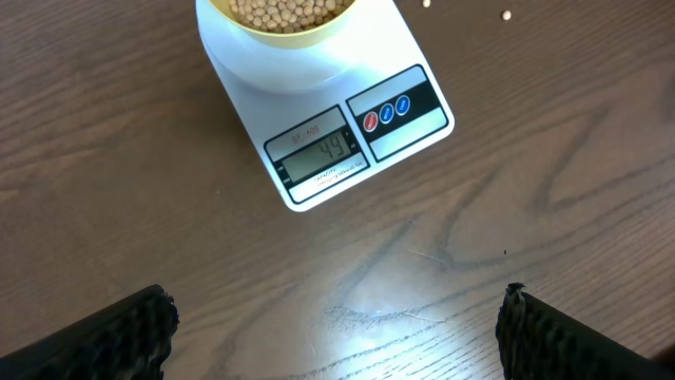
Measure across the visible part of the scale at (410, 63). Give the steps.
Real size: about 15.1 cm
Edge pixels: (237, 112), (406, 25)
Apparent size = sqrt((406 - 237)^2 + (112 - 25)^2) = 190 px
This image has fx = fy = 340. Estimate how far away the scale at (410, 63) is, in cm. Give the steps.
Depth = focal length * real size / apparent size = 340 * 15.1 / 190 = 27.0 cm
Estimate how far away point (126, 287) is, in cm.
28.0
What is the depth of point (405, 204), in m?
0.286
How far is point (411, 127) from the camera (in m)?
0.273
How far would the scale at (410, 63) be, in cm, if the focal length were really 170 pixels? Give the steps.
Depth = focal length * real size / apparent size = 170 * 15.1 / 190 = 13.5 cm
